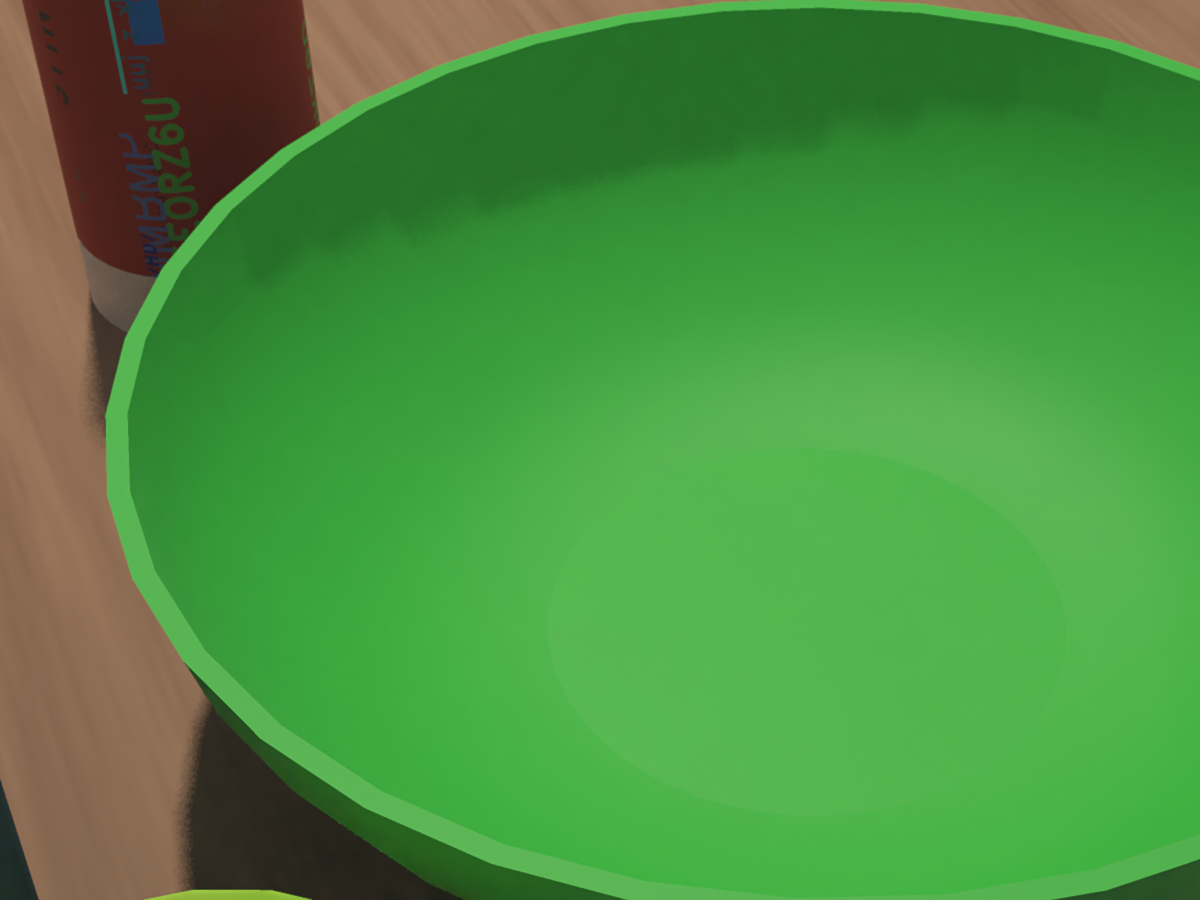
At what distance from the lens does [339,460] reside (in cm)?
36.1

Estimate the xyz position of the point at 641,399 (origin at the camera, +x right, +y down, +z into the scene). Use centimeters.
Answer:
(0.7, -0.9, 39.0)

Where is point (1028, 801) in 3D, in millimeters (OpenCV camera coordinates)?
(60, 49, 322)

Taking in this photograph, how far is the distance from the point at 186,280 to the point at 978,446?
0.13 meters

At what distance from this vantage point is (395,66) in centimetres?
48.9

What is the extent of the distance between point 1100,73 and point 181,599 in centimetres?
17.8

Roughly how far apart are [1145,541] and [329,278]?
13.6cm

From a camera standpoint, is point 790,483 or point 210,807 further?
point 790,483

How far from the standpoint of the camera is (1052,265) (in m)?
0.39

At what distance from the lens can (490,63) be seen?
0.38 meters

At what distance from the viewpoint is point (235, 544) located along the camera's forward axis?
333 millimetres

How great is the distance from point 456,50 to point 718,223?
11.6 centimetres

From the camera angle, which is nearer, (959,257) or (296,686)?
(296,686)

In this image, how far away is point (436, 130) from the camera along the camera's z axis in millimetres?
382

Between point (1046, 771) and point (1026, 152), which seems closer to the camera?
point (1046, 771)

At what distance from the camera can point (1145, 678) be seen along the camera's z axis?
1.111ft

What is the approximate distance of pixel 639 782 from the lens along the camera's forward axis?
1.080ft

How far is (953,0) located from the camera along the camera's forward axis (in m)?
0.50

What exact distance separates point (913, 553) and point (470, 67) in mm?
109

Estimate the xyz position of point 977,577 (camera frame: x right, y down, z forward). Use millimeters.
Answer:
(59, 20, 358)

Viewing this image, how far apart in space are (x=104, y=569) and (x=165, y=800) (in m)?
0.05
